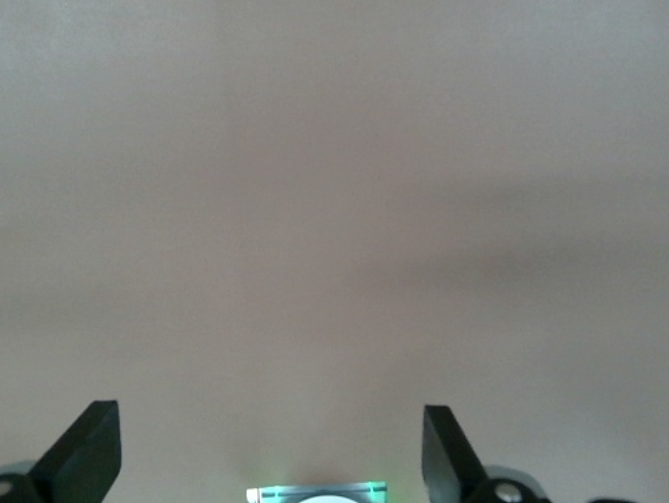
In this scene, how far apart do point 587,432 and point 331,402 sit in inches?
13.98

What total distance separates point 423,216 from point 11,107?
482 mm

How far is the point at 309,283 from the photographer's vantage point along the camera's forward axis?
24.89 inches

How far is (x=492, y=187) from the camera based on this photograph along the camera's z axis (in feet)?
2.002

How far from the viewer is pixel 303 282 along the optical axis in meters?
0.632

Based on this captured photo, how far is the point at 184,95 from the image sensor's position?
1.816ft

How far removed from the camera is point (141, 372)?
2.153ft

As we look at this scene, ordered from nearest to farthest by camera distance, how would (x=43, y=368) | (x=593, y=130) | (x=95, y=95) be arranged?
(x=95, y=95)
(x=593, y=130)
(x=43, y=368)

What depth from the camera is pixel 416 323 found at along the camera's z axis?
0.660 meters

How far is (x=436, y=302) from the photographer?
2.141 feet

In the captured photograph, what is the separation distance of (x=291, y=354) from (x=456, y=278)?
0.747 ft

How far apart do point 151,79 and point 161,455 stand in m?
0.489

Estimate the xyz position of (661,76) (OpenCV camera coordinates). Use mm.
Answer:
(367, -196, 583)

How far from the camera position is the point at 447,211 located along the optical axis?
61.6cm

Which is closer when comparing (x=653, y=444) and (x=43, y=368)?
(x=43, y=368)

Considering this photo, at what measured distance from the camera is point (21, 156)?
22.08 inches

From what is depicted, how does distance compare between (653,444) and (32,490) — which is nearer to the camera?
(32,490)

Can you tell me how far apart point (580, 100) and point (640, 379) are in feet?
1.258

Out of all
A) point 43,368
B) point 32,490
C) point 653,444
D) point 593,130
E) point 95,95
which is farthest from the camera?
point 653,444

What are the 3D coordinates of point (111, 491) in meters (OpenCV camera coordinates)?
(-0.309, 0.332, 0.710)

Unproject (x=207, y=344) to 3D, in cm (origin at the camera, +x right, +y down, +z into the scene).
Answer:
(-16.1, 11.7, 65.0)

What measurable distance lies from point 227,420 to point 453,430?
608 mm

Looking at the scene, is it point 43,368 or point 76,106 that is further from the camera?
point 43,368
